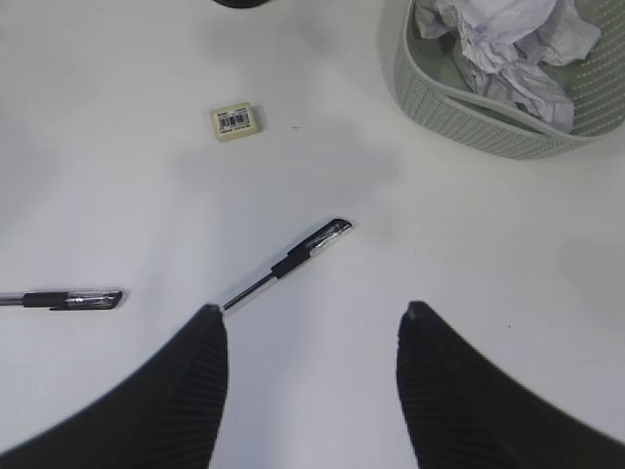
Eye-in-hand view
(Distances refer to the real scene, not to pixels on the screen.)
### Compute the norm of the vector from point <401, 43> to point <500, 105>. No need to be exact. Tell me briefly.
About 7cm, straight-line.

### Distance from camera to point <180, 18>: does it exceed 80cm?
nope

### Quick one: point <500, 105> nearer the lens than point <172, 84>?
yep

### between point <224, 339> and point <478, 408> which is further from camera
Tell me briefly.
point <224, 339>

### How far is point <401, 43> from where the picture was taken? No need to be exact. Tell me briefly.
Looks like 30cm.

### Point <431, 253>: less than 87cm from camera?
yep

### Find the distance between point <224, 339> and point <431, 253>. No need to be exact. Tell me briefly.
About 27cm, straight-line.

